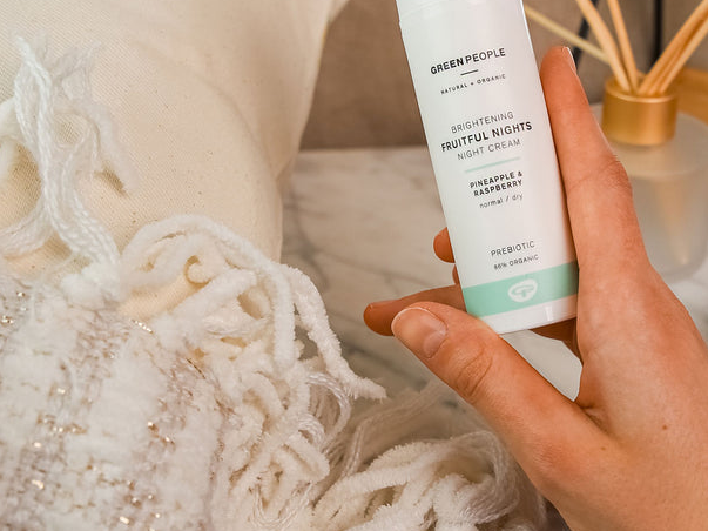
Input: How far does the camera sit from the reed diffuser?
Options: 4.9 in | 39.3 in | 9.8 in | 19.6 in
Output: 19.6 in
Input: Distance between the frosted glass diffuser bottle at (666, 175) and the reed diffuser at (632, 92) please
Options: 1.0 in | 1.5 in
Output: 1.5 in
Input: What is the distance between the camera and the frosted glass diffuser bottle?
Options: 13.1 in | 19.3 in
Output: 19.3 in
